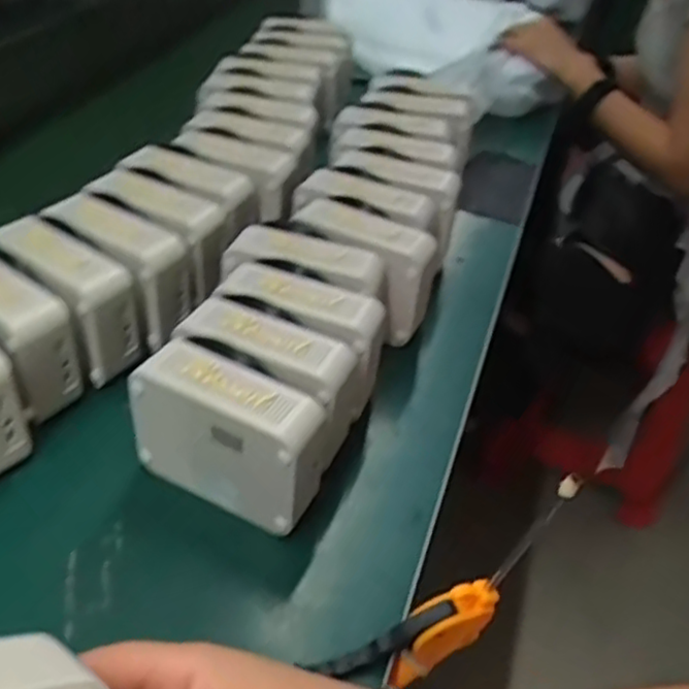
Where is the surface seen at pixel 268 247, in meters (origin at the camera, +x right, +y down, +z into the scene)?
(-0.060, -0.077, 0.573)

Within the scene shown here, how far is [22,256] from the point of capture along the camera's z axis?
1.784 ft

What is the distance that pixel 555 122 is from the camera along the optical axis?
1.047 meters

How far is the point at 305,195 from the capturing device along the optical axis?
2.173 ft

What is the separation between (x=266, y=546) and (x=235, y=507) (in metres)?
0.033

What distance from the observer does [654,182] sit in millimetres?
1043

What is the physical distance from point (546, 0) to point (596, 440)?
843 millimetres

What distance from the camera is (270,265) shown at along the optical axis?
56.5 cm

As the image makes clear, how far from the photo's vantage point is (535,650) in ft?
5.012

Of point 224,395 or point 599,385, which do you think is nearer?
point 224,395

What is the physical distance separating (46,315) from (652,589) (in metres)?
1.341

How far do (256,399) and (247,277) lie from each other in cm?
12.6

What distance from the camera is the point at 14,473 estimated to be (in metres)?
0.517

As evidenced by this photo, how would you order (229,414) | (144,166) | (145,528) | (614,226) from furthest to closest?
(614,226) > (144,166) > (145,528) > (229,414)

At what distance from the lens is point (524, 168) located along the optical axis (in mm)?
922

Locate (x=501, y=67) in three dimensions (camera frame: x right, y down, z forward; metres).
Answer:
(0.224, -0.395, 1.030)

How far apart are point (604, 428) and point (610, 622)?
1.636ft

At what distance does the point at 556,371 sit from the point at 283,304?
77.0 cm

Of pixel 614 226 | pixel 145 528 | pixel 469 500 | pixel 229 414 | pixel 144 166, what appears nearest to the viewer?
pixel 229 414

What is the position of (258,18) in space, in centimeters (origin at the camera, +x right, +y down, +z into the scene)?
(-11.4, -43.1, 95.4)

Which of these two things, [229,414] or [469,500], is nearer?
[229,414]

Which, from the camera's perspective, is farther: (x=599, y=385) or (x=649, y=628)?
(x=649, y=628)

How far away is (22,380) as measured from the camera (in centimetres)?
50.7
